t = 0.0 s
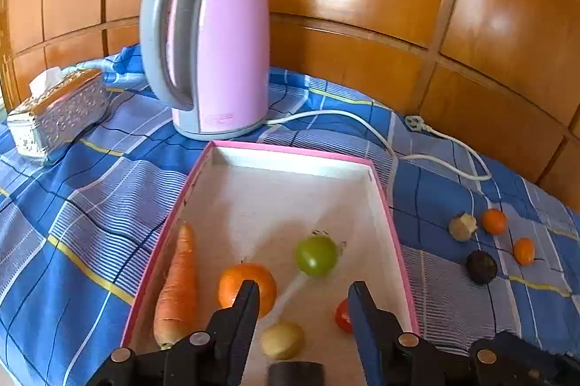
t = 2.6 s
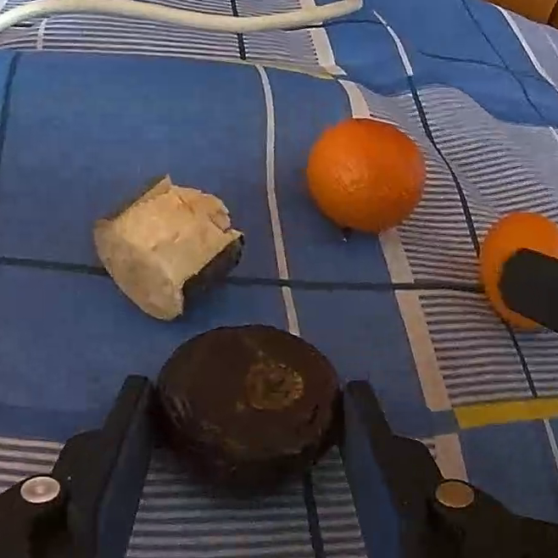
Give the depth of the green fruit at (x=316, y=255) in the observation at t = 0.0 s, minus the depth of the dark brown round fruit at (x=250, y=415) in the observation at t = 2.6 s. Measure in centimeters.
9.7 centimetres

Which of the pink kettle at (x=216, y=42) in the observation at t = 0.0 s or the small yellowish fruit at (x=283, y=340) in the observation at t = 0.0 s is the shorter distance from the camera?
the small yellowish fruit

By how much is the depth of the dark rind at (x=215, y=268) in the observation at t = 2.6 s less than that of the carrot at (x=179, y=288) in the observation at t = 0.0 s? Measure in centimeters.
3.1 centimetres

